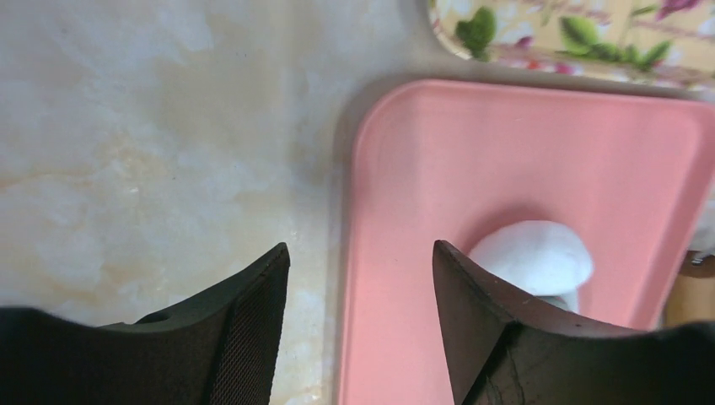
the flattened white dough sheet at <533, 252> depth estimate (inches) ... 7.3
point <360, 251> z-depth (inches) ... 7.6
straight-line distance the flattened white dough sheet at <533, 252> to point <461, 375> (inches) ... 4.0
